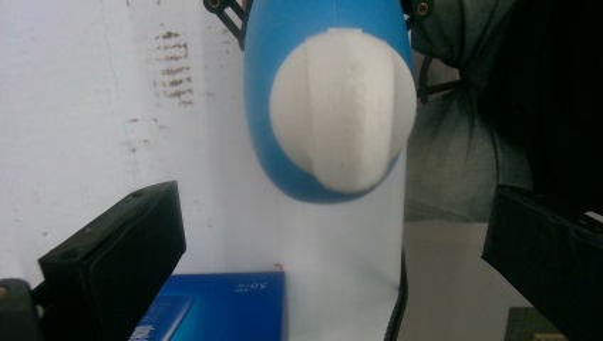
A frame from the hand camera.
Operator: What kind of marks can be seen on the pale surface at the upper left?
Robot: Brownish smudges and short streaks
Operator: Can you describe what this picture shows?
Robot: A gripper with two black fingers is above a white surface, with a rounded blue and white object near the top and a blue item near the bottom.
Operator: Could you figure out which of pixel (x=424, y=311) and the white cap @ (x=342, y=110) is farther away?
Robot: Pixel (x=424, y=311).
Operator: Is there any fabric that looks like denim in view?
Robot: Yes, on the right.
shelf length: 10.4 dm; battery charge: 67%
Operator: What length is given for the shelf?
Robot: 10.4 dm
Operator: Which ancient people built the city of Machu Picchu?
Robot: The Inca built Machu Picchu.
